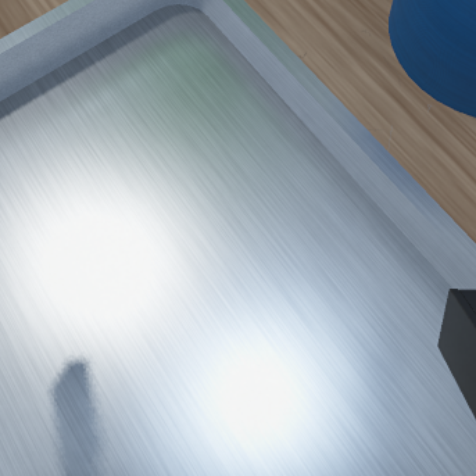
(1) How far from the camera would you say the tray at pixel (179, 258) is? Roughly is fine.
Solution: 6 inches
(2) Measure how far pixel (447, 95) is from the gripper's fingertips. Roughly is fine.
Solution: 4 inches
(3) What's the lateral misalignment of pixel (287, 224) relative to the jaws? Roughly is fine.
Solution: 1 inch right
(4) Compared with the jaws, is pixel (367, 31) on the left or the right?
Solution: Right
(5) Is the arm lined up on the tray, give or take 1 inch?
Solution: Yes
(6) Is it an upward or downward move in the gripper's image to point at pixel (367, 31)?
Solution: Up
